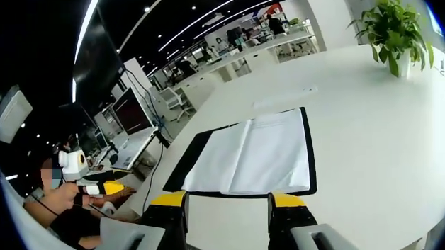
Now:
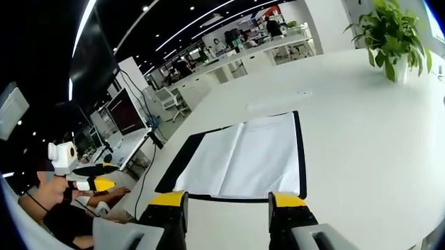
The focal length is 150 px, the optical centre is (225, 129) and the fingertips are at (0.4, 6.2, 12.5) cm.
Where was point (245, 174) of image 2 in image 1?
[255, 171]
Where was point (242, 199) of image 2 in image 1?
[252, 195]
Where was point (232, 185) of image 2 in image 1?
[241, 182]
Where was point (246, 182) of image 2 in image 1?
[256, 178]
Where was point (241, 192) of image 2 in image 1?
[251, 188]
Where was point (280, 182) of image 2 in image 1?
[291, 176]
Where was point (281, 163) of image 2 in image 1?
[291, 159]
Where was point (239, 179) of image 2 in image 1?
[249, 176]
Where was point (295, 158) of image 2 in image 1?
[304, 154]
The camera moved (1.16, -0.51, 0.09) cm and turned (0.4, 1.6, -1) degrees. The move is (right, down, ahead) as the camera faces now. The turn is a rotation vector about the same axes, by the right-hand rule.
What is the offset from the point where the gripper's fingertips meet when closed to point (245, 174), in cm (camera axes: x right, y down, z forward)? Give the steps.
Same point in image 1: (255, 171)
Lens distortion: small
Corrected for the turn = (255, 171) rotated by (-0.4, -1.6, 1) degrees = (250, 172)
Disparity in x = 250 - 245 = 5 px, too small to triangulate
Depth by eye ≈ 35.0 cm
Right of the camera ≈ 4.9 cm
Down from the camera ≈ 11.0 cm
Offset = (right, down, depth) - fingertips = (4.9, 11.0, 35.0) - (0.4, 6.2, 12.5) = (4.5, 4.8, 22.5) cm
Would the fingertips close on that exact spot? no
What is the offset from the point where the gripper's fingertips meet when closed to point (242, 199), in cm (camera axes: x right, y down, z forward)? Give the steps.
Same point in image 1: (252, 195)
Lens distortion: small
Corrected for the turn = (252, 195) rotated by (-0.4, -1.6, 1) degrees = (247, 196)
Disparity in x = 247 - 242 = 5 px, too small to triangulate
Depth by eye ≈ 30.7 cm
Right of the camera ≈ 3.9 cm
Down from the camera ≈ 15.6 cm
Offset = (right, down, depth) - fingertips = (3.9, 15.6, 30.7) - (0.4, 6.2, 12.5) = (3.5, 9.4, 18.2) cm
Would the fingertips close on that exact spot? no
